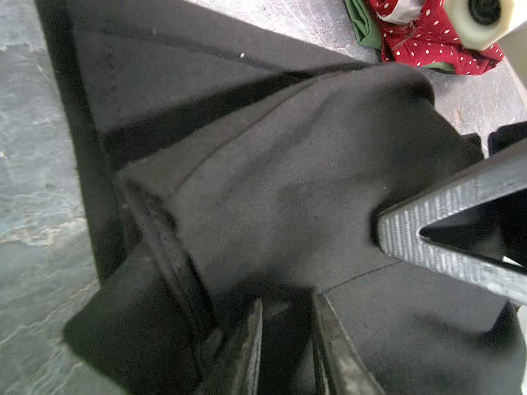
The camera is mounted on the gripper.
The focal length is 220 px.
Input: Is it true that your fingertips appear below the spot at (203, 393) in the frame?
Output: No.
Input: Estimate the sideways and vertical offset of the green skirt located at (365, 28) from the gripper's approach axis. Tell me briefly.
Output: You'd move 67 millimeters to the right and 117 millimeters up.
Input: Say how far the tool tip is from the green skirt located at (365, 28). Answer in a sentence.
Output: Measured from the fingertips, the green skirt located at (365, 28) is 210 millimeters away.
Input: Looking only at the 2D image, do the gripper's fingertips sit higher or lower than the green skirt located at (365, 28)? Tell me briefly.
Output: The gripper's fingertips are lower in the 2D image.
